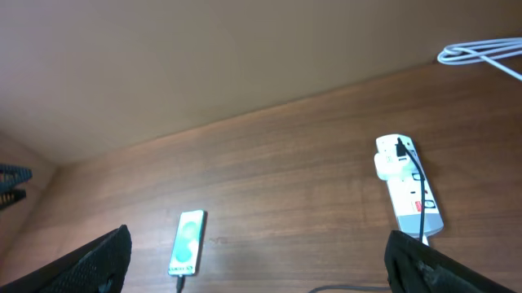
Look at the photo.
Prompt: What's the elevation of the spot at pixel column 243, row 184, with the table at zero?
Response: approx. 0 millimeters

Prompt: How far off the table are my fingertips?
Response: approx. 416 millimeters

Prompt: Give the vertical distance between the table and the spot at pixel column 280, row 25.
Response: approx. 221 millimeters

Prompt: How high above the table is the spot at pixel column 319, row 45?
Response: approx. 142 millimeters

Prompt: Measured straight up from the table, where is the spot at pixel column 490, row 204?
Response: approx. 0 millimeters

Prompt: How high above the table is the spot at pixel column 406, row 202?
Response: approx. 24 millimeters

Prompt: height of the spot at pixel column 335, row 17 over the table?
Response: approx. 195 millimeters

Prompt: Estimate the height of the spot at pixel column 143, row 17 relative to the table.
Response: approx. 350 millimeters

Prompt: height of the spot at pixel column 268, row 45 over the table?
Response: approx. 184 millimeters

